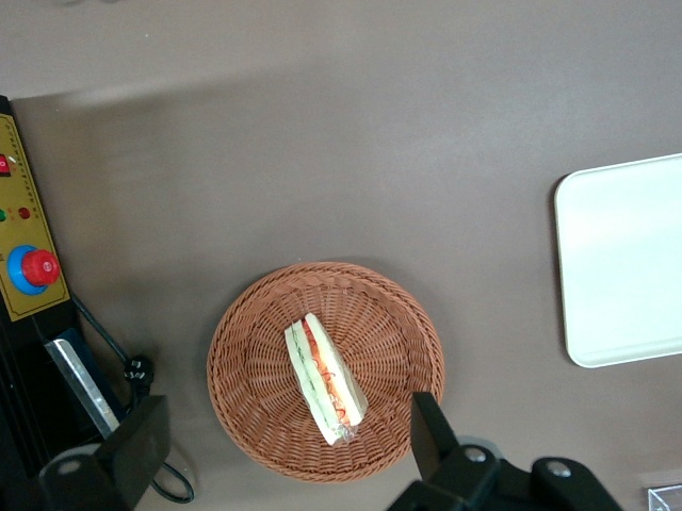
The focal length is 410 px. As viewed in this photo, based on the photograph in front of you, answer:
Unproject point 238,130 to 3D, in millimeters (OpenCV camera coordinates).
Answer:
(-132, -163, 514)

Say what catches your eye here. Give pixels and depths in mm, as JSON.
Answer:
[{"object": "sandwich", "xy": [323, 378], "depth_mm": 472}, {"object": "basket", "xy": [247, 351], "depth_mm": 547}]

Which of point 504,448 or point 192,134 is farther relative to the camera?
point 504,448

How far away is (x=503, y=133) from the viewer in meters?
0.516

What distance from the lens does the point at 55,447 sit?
460mm

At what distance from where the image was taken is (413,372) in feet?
1.789

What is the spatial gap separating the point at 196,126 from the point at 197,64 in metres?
0.073

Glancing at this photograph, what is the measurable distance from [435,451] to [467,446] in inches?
0.42

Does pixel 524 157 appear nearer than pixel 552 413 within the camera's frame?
Yes

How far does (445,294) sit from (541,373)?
0.179 meters

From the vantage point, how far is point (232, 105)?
50.9 cm

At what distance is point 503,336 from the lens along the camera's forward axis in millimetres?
562

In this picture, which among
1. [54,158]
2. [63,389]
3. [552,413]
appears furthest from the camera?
[552,413]

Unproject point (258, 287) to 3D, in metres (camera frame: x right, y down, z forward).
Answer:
(-0.102, 0.032, 0.493)

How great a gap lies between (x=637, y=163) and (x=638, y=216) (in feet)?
0.223

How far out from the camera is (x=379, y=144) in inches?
20.38

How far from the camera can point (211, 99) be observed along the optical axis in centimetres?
50.8

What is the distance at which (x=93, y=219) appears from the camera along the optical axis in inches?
20.92
